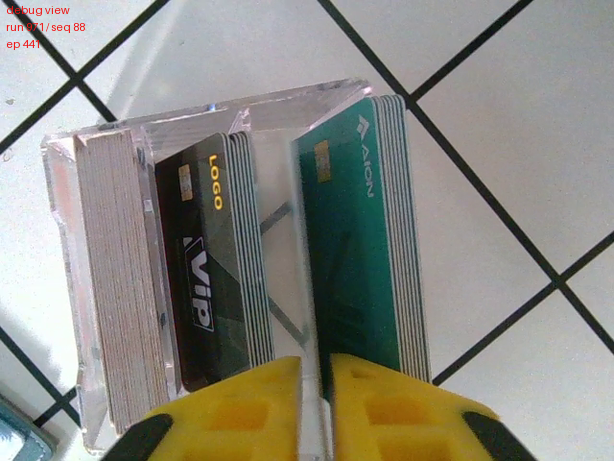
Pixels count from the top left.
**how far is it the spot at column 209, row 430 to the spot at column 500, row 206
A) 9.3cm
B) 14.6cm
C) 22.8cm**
B) 14.6cm

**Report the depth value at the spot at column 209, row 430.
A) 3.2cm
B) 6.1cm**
B) 6.1cm

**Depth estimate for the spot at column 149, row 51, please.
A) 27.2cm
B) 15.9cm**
B) 15.9cm

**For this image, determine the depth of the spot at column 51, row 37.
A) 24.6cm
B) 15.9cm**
B) 15.9cm

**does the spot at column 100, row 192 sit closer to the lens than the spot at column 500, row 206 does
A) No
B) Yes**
B) Yes

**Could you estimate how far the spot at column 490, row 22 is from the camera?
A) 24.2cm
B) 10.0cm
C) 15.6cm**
C) 15.6cm

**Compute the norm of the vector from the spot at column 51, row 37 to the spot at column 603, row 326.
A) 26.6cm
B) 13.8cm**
A) 26.6cm

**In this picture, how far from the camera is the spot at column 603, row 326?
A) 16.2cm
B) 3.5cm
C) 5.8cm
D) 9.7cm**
A) 16.2cm

